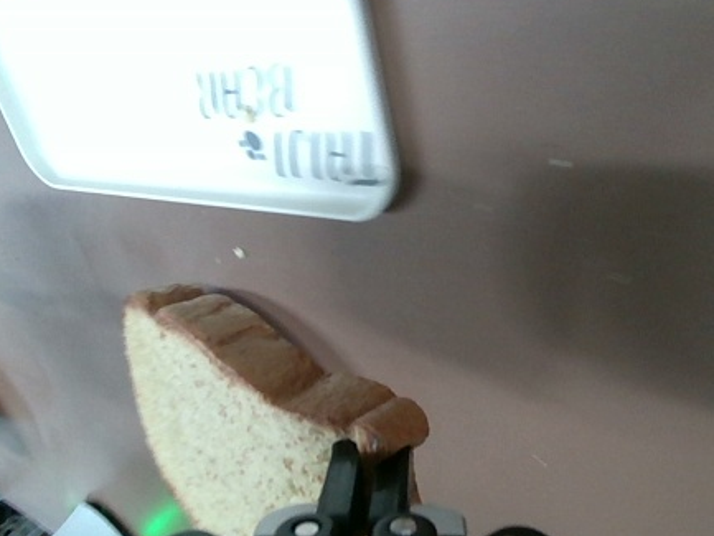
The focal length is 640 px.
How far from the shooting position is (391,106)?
1.019 feet

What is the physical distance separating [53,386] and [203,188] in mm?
536

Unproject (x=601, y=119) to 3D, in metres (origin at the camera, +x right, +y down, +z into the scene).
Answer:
(0.099, -0.061, 0.250)

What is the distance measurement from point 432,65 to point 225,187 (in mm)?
184

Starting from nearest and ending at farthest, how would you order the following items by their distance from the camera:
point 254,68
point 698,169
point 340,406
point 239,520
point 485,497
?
point 340,406 < point 239,520 < point 698,169 < point 254,68 < point 485,497

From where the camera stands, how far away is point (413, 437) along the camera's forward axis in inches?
6.30

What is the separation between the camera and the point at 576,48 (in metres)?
0.242

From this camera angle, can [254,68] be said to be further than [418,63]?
Yes

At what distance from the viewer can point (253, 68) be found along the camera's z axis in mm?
352

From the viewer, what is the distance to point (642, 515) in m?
0.342

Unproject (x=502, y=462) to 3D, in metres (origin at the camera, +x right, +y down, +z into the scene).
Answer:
(0.090, 0.120, 0.392)

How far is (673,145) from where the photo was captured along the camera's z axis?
237 millimetres

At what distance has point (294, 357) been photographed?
0.203m

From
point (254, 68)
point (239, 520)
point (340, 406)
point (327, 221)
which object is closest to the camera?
point (340, 406)

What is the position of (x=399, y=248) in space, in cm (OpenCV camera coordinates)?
(2.4, -1.1, 35.5)

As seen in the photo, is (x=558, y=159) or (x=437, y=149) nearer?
(x=558, y=159)

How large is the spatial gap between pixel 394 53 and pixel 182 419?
184mm

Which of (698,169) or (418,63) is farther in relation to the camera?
(418,63)

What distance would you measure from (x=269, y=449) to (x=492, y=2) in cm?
19.2

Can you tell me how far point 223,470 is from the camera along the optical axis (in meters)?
0.216

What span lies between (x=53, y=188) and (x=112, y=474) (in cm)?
46.2

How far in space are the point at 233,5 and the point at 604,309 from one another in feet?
0.806

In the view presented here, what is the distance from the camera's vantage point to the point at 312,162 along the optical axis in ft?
1.179
